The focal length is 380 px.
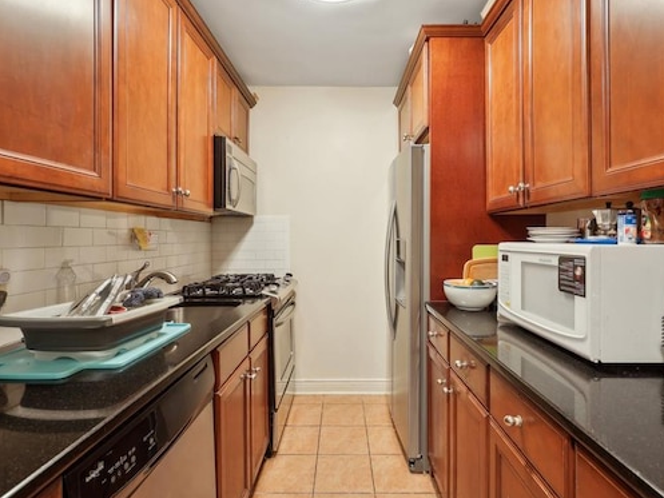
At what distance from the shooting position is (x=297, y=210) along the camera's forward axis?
316 cm

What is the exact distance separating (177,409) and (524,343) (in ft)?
3.65

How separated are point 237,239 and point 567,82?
2.49m

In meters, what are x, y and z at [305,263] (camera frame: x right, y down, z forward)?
(-0.22, 0.12, 3.18)

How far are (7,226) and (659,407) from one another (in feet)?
6.12

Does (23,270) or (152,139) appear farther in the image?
(152,139)

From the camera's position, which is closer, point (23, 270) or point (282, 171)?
point (23, 270)

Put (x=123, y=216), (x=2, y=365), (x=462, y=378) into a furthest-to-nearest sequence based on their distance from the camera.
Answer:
1. (x=123, y=216)
2. (x=462, y=378)
3. (x=2, y=365)

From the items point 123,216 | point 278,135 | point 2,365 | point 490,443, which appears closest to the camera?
point 2,365

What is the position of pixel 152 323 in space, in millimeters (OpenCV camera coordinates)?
(-579, 241, 1262)

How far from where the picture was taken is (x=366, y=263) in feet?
10.4

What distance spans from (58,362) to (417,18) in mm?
2354

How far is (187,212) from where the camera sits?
2188 mm

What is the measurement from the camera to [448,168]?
2.08 m

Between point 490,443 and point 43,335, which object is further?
point 490,443

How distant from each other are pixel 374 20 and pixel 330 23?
0.26m

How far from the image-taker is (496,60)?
1.91m

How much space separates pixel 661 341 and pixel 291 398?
2.52m

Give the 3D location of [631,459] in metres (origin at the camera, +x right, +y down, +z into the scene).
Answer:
(0.49, 0.34, 0.62)

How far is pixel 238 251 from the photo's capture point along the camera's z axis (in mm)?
3162

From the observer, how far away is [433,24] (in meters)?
2.15

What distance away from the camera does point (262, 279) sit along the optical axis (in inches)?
106

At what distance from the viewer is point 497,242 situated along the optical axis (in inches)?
82.9
